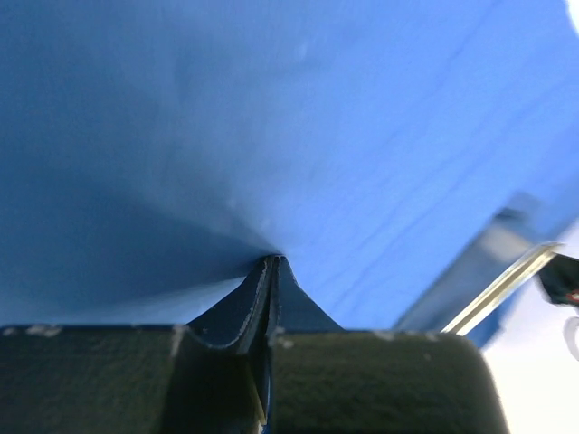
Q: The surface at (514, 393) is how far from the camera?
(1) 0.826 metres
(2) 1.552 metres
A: 1
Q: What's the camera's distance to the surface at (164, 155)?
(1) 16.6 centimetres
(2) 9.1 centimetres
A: 2
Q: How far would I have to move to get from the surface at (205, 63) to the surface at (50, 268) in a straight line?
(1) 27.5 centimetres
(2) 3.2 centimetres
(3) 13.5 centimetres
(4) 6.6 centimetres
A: 4
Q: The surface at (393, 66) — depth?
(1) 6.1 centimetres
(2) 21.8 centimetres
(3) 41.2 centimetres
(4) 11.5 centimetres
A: 4
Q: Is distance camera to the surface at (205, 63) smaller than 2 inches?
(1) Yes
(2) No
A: 2
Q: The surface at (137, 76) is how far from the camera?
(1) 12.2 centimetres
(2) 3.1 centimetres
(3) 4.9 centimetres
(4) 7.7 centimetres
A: 4
